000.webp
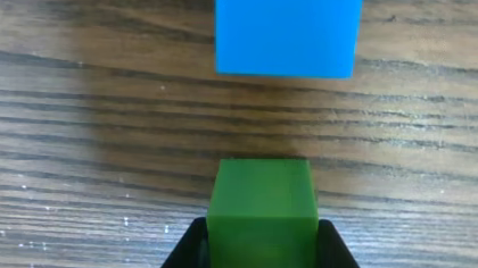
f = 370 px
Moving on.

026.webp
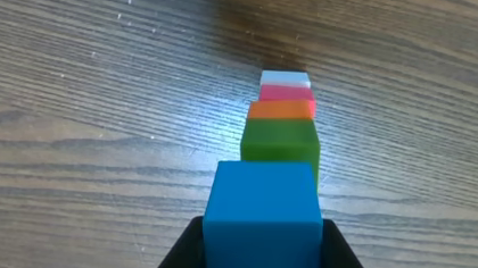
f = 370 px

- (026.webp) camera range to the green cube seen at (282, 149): 12 cm
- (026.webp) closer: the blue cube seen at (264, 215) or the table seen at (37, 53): the blue cube
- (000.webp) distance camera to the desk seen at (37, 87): 10 cm
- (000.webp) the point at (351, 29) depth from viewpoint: 7 cm
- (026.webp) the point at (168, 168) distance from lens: 24 cm
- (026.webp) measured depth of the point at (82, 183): 25 cm
